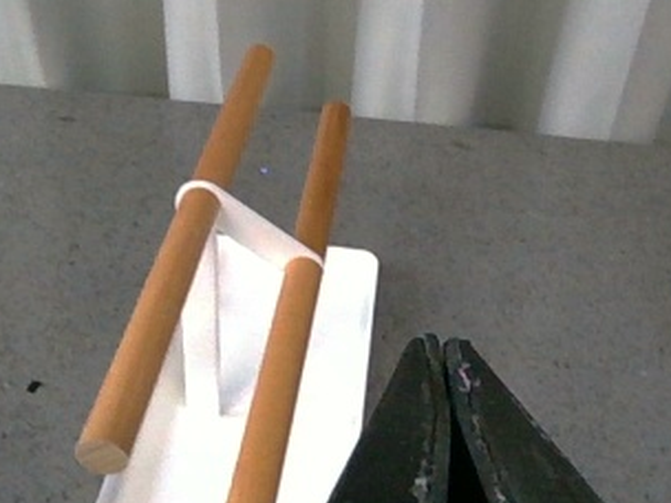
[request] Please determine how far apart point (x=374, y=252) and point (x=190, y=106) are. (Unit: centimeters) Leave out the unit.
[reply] 20.9
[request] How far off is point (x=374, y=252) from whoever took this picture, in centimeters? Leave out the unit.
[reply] 53.1
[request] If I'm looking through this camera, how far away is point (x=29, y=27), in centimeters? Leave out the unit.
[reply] 62.2
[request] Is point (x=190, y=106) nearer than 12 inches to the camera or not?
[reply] No.
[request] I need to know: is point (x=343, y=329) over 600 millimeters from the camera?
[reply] No.
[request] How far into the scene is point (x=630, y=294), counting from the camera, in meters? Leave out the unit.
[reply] 0.511
